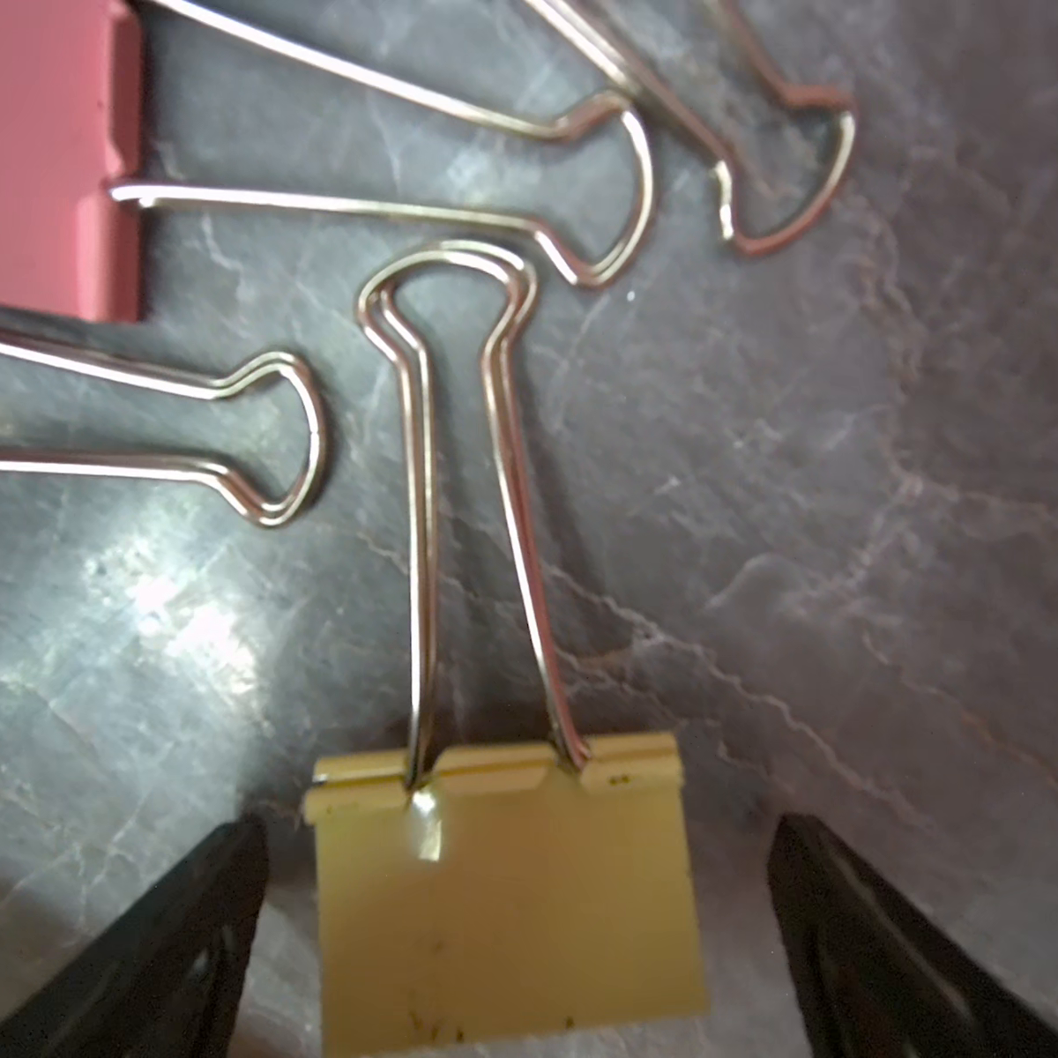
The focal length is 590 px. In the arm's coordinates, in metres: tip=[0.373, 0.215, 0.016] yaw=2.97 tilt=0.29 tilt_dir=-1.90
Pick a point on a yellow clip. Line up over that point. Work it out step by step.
Yellow clip: pixel (508, 906)
Going straight down, the gripper lands at: (513, 861)
Gap right in the image ≈ -0.001 m
Gap up in the image ≈ 0.006 m (measured parallel to the ground, though from here the point appears below the landing spot)
Image right, in the arm's axes = (cos(yaw), sin(yaw)) = (cos(2.97), sin(2.97)) = (-0.985, 0.171)
Image up, in the arm's axes = (-sin(yaw), cos(yaw)) = (-0.171, -0.985)
Move = gap right * image right + gap up * image up = -0.001 * (-0.985, 0.171) + 0.006 * (-0.171, -0.985) = (0.000, -0.006) m
New position = tip + move = (0.373, 0.215) + (0.000, -0.006) = (0.373, 0.209) m
Length of the move = sqrt(0.000^2 + (-0.006)^2) = 0.006 m
Lined up before the move (within 0.02 m)? 0.006 < 0.02, so yes
